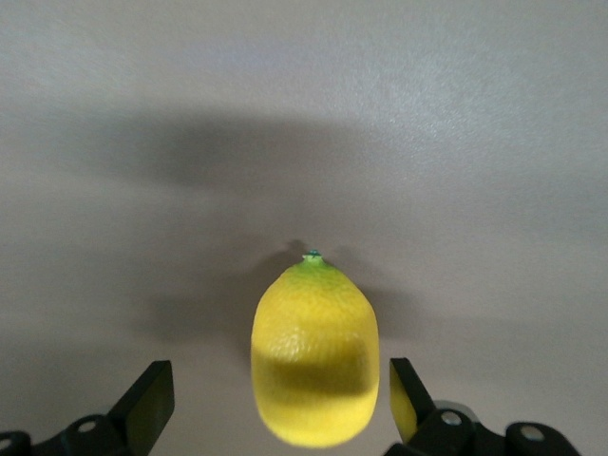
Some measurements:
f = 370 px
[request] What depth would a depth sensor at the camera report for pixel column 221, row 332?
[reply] 20.9 centimeters
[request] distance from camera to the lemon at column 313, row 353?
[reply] 14.4 centimeters
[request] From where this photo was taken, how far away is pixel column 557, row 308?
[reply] 19.4 centimeters
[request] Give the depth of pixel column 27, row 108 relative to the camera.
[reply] 18.0 centimeters
